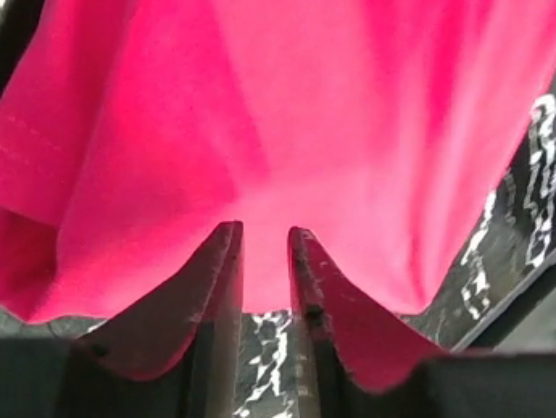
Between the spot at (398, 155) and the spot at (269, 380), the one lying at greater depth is the spot at (269, 380).
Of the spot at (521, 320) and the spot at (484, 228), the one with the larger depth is the spot at (521, 320).
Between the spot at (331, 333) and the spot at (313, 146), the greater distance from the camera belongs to the spot at (313, 146).
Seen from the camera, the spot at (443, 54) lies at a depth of twenty-two centimetres.
